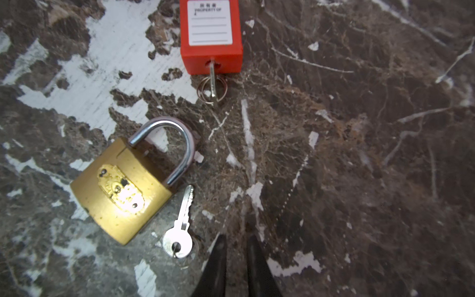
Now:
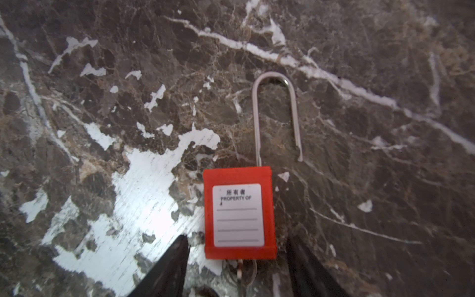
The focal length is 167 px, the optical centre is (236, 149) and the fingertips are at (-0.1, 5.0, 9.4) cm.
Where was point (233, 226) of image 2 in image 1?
[205, 30]
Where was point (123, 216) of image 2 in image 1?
[98, 57]
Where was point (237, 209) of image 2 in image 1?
[209, 18]
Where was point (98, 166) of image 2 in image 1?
[70, 11]
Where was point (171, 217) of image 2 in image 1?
[148, 56]
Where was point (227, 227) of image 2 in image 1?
[200, 31]
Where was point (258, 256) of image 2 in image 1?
[227, 51]
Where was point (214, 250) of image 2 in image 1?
[188, 49]
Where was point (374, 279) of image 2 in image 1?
[320, 99]
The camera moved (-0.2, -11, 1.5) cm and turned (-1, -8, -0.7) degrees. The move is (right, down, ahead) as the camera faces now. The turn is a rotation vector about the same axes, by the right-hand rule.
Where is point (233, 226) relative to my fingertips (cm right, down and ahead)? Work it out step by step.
Same point in image 1: (205, 30)
Lens distortion: small
Corrected for the turn = (205, 30) rotated by (1, 8, 0.7) degrees = (230, 27)
Disparity in y = 27 − 226 = -199 px
Pixels from centre = 27 − 149 = -122 px
Depth = (focal length × move down − pixels from centre × move ahead) / disparity = (167 × (-11) − (-122) × 1.5) / (-199) = (-1837 − (-183)) / (-199) = -1654 / (-199) = 8.3 cm
Right of the camera ≈ -0.1 cm
Down from the camera ≈ 3.6 cm
From the fingertips = (right, down, depth) − fingertips = (-0.1, 3.6, 8.3) − (-0.1, 5.0, 9.4) = (0.0, -1.4, -1.1) cm
Between the fingers? maybe
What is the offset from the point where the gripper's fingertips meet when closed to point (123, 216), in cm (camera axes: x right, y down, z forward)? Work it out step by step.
Same point in image 1: (98, 57)
Lens distortion: small
Corrected for the turn = (98, 57) rotated by (1, 8, 0.7) degrees = (133, 61)
Disparity in y = 61 − 216 = -155 px
Pixels from centre = 61 − 149 = -88 px
Depth = (focal length × move down − pixels from centre × move ahead) / disparity = (167 × (-11) − (-88) × 1.5) / (-155) = (-1837 − (-132)) / (-155) = -1705 / (-155) = 11.0 cm
Right of the camera ≈ -7.5 cm
Down from the camera ≈ 4.2 cm
From the fingertips = (right, down, depth) − fingertips = (-7.5, 4.2, 11.0) − (-0.1, 5.0, 9.4) = (-7.4, -0.8, 1.6) cm
Between the fingers? no
